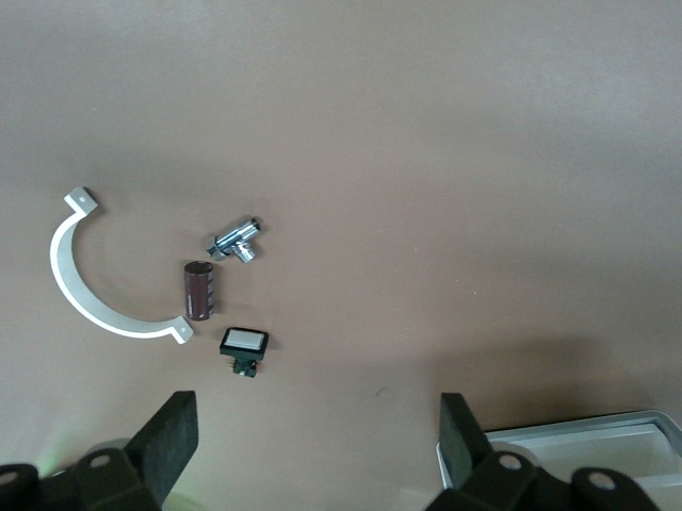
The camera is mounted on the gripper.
Q1. Which of the dark cylinder at pixel (199, 291) and the drawer at pixel (581, 452) is at the front, depth-wise?
A1. The dark cylinder.

Q2. Give me the depth of the spot at (646, 224). Report lengths in inches.
A2. 16.1 inches.

Q3. how far between the curved metal bracket at pixel (82, 297) and the dark cylinder at pixel (199, 291)
Report lengths in inches.
A3. 5.7 inches.

Q4. How far from the camera would you say the curved metal bracket at pixel (82, 297) is (inches)?
A4. 18.4 inches.

Q5. Depth of the spot at (280, 363) from the viewer (inches)?
A5. 20.1 inches.

Q6. Tell me the distance between the camera and the spot at (418, 196). Report lengths in inches.
A6. 16.1 inches.

Q7. Compute the depth of the spot at (67, 275) in camera coordinates. Report lengths in inches.
A7. 17.9 inches.

Q8. What's the depth to the spot at (617, 203) (inches)?
A8. 15.8 inches.

